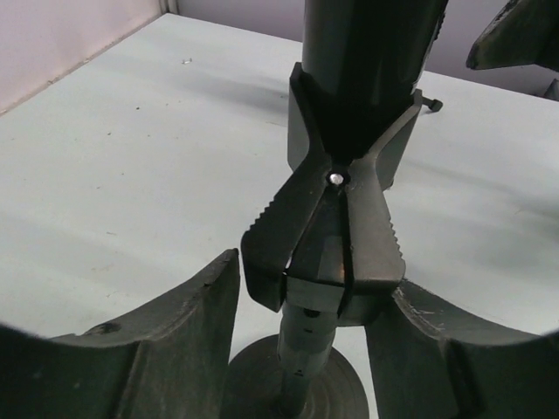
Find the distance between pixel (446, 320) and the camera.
It's roughly 7 cm from the lens.
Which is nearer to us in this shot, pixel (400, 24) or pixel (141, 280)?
pixel (400, 24)
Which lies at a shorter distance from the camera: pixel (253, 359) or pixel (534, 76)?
It's pixel (253, 359).
